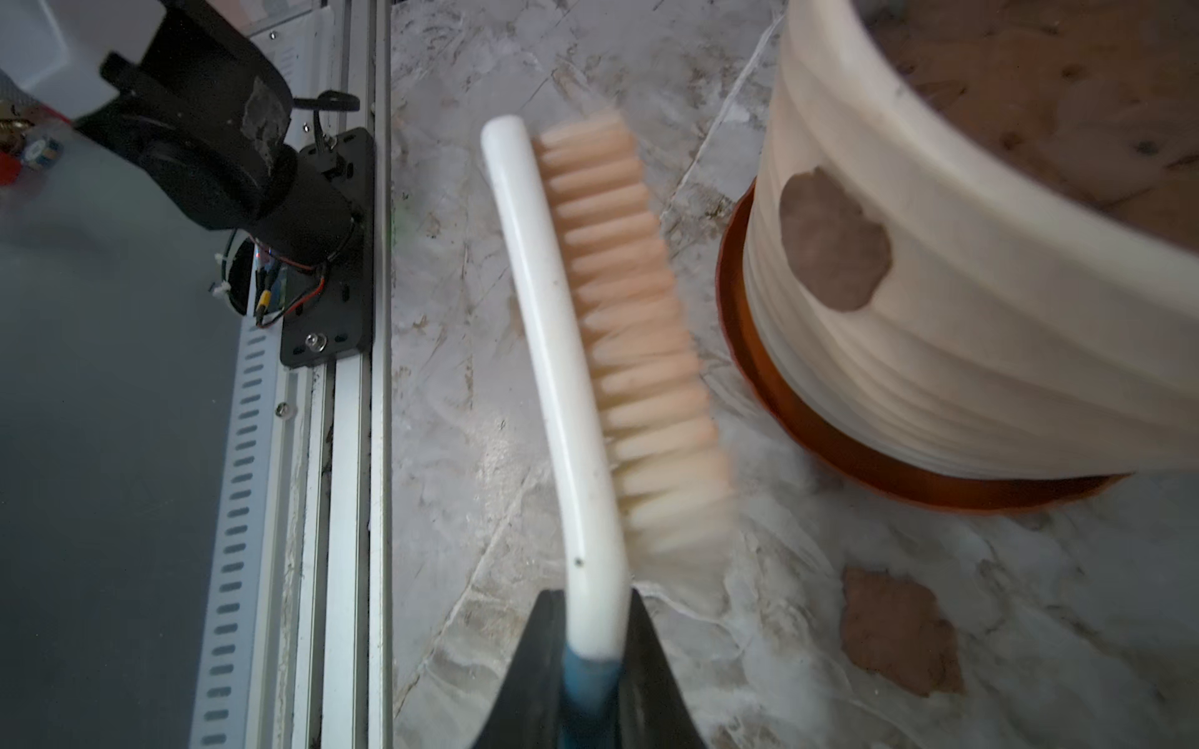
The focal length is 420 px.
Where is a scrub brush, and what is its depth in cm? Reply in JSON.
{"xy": [589, 274], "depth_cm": 8.0}
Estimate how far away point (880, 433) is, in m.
0.168
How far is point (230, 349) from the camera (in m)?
0.334
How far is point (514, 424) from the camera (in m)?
0.269
